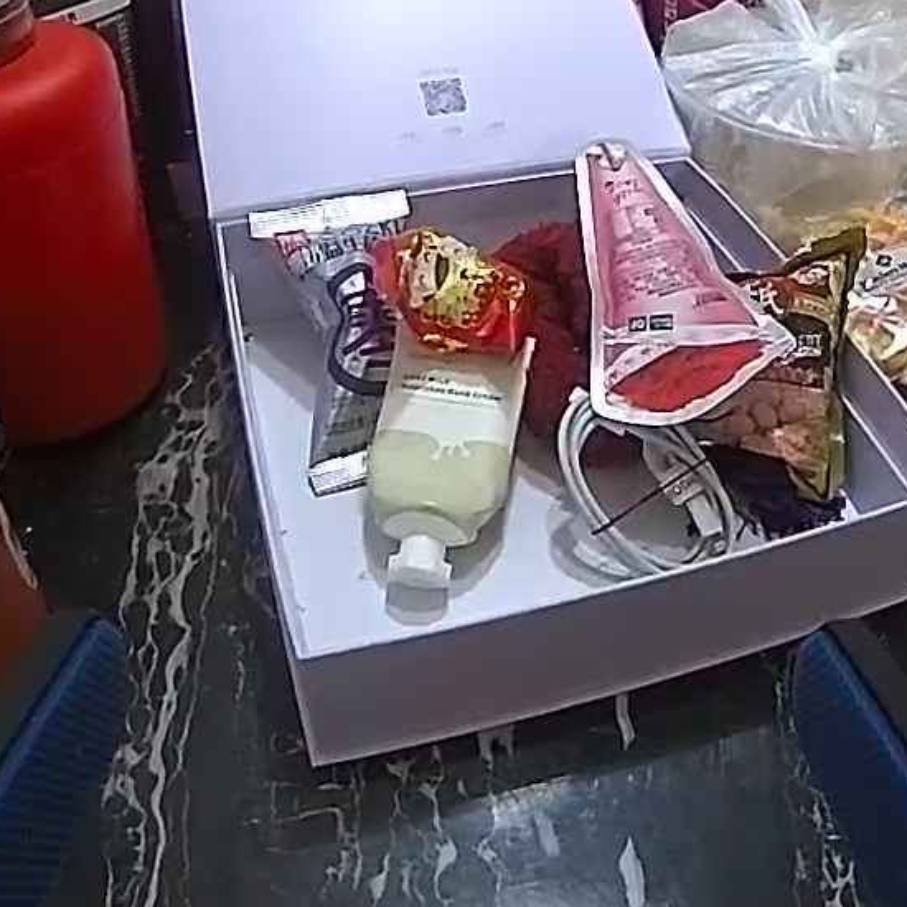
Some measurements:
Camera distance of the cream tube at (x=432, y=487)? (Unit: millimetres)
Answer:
Looks like 339 millimetres.
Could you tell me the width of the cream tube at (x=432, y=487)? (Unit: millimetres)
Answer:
49 millimetres wide.
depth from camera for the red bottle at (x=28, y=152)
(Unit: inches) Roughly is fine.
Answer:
About 13 inches from the camera.
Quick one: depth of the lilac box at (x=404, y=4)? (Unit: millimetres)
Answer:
Maybe 470 millimetres.
